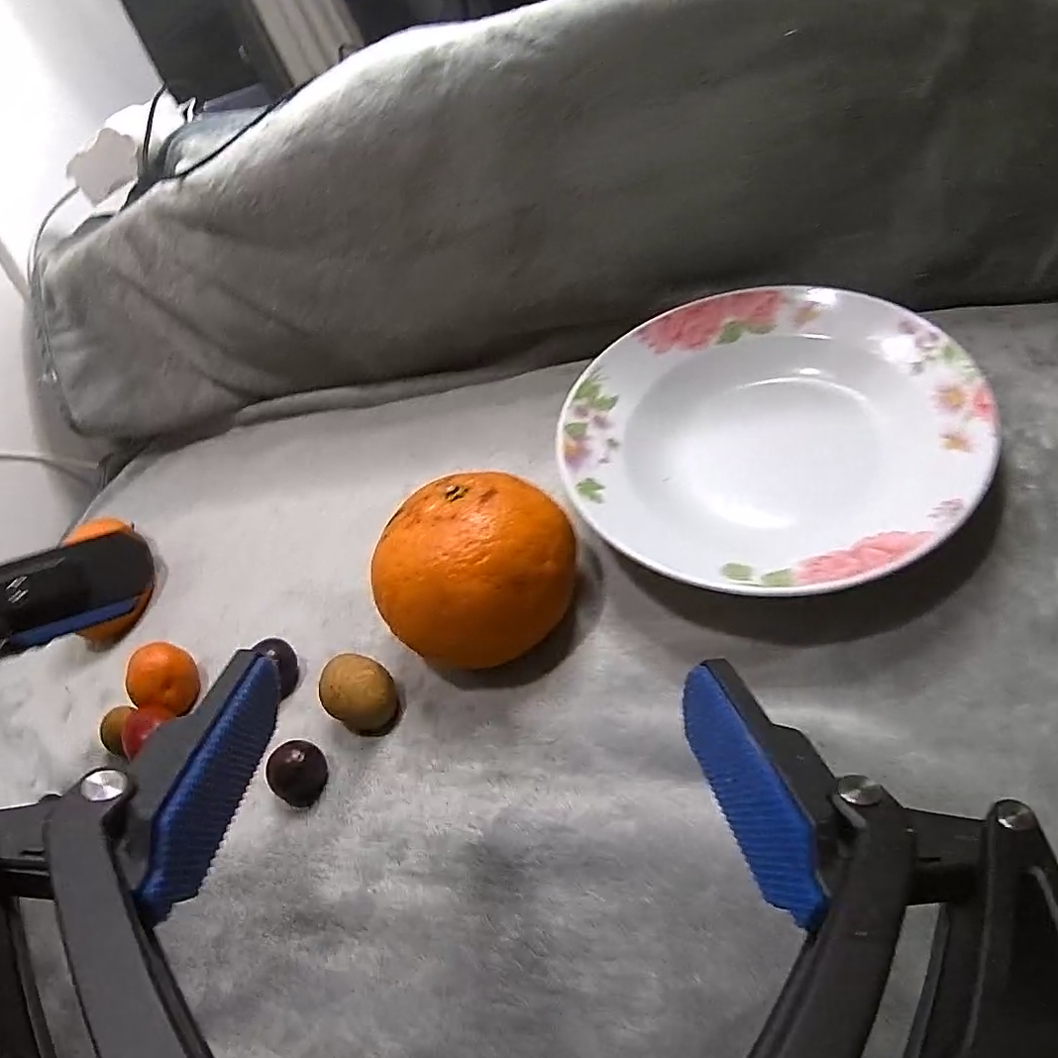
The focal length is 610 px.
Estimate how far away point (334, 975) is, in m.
0.142
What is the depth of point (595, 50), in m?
0.215
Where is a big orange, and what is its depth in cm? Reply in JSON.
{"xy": [475, 567], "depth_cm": 18.9}
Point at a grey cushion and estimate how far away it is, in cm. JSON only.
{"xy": [571, 173], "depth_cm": 25.7}
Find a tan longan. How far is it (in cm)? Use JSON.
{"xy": [358, 690], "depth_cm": 20.7}
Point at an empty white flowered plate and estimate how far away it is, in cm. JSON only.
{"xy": [789, 441], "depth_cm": 23.1}
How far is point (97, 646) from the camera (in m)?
0.321
